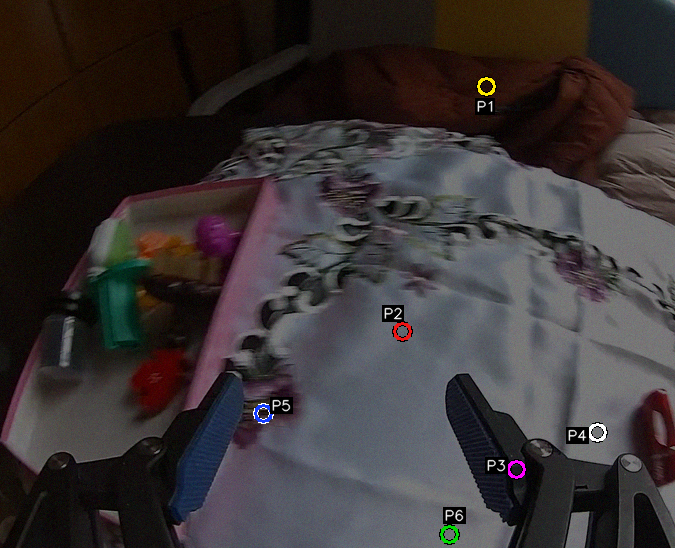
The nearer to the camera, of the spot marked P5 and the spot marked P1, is the spot marked P5.
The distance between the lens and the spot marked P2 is 222 millimeters.
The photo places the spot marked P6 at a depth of 138 millimeters.
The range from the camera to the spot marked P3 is 61 millimeters.
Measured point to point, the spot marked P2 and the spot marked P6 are 133 millimeters apart.
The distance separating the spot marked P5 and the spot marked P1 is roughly 633 millimeters.
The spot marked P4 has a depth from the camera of 159 millimeters.
